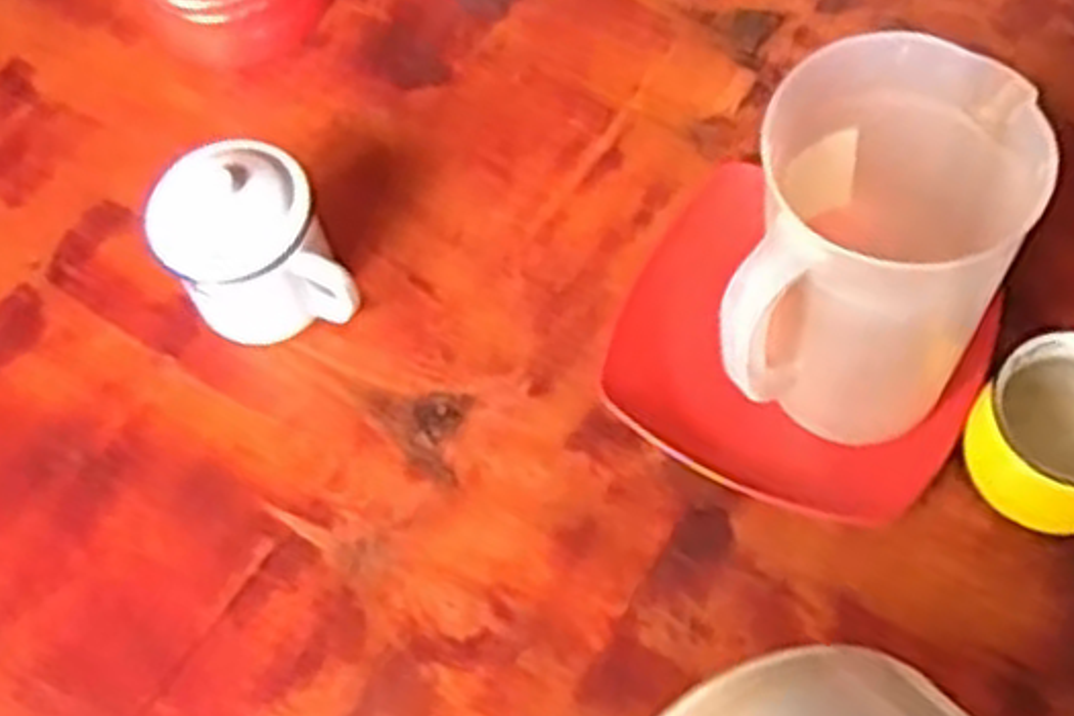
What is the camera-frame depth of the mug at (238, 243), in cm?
82.0
